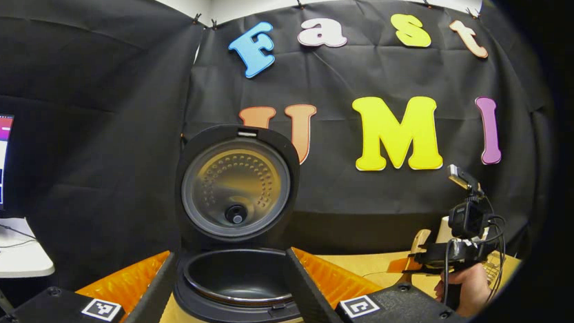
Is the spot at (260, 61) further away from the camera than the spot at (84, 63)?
yes
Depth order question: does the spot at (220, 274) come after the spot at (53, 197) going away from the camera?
no
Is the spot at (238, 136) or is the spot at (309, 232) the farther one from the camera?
Farther: the spot at (309, 232)
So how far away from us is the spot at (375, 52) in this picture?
That's 28.3 inches.
